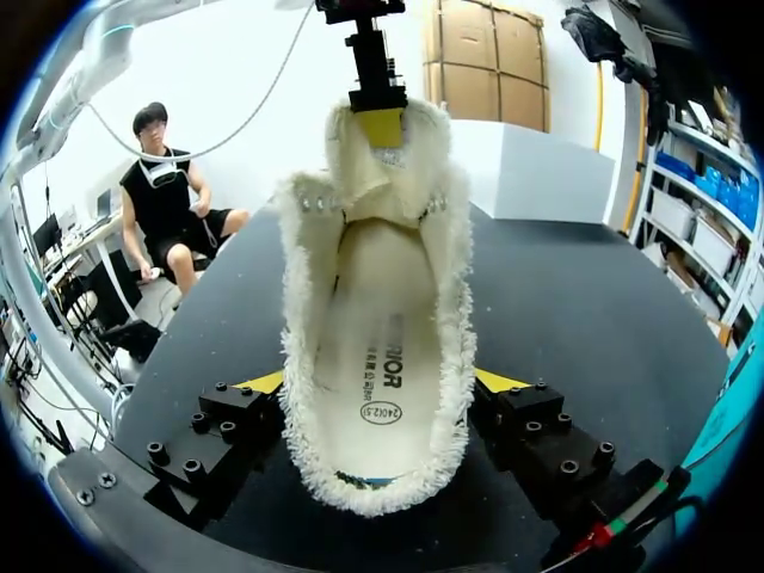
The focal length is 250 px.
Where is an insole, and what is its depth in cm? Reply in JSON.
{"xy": [377, 367], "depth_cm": 11.5}
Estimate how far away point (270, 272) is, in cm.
23.2
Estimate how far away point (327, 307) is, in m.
0.138
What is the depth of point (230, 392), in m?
0.071
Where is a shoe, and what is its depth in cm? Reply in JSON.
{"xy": [377, 337], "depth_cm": 12.7}
